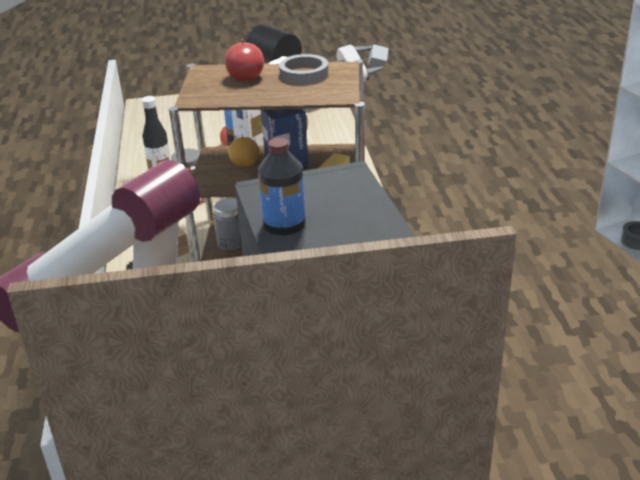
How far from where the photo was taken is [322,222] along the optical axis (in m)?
1.362

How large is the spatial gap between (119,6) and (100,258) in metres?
4.295

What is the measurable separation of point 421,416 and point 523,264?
159.5cm

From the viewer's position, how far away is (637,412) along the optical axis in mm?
2225

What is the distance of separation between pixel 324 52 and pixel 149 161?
258.4 cm

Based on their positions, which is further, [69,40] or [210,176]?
[69,40]

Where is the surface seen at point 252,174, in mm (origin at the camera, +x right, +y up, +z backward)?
(-139, 135, -1721)

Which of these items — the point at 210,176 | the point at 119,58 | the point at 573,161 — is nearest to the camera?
the point at 210,176

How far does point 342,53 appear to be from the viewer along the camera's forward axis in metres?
2.432

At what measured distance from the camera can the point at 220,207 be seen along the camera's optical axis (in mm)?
1781

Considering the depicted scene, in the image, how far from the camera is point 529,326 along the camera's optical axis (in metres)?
2.533

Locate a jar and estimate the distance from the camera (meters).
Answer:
[227, 225], 1.780 meters

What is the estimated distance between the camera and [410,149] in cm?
350.5

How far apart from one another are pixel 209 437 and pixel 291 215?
36.3 centimetres

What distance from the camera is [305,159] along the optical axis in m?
1.717

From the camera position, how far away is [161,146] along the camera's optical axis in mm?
2013

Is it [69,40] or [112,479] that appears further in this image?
[69,40]

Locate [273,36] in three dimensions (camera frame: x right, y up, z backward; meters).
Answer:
(-0.119, 0.520, -2.131)
